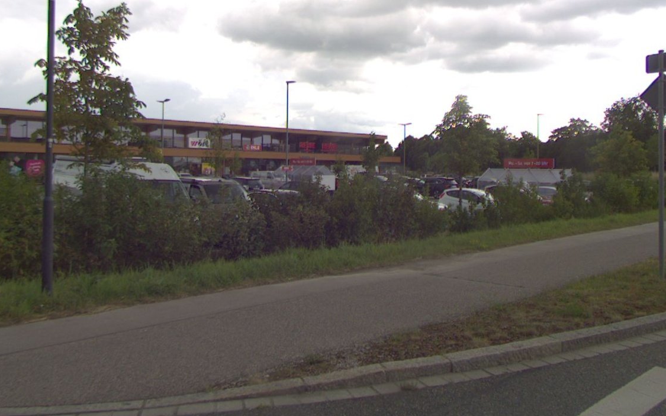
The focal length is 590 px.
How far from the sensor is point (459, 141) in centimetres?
2011

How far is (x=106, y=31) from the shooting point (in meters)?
11.1

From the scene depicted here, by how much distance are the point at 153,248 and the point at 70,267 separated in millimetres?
1936

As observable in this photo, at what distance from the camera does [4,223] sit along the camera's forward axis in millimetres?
8992

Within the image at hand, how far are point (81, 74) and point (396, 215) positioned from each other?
28.4 feet

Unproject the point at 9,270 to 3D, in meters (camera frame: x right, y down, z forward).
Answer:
(-5.41, 1.00, 9.66)

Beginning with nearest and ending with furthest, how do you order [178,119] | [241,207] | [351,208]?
[241,207], [351,208], [178,119]

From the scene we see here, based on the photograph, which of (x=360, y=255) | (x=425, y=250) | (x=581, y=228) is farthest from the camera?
(x=581, y=228)

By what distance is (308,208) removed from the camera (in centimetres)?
1439

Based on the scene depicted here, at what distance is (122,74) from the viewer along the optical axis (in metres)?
11.0

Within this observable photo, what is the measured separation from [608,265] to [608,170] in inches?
760

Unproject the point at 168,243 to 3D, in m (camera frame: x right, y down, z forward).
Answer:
(-2.89, 0.59, 10.25)

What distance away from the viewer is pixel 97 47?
11.1 m

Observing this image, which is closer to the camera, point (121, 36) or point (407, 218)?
point (121, 36)

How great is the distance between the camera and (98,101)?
38.6 ft

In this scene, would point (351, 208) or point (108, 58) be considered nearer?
point (108, 58)

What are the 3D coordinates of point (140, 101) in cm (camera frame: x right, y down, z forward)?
(-414, -220, 1228)

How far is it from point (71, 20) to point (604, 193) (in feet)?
75.5

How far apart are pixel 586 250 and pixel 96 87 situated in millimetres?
10028

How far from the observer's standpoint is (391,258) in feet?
33.2

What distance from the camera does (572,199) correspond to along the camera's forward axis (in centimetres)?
2559

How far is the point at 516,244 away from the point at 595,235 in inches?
103
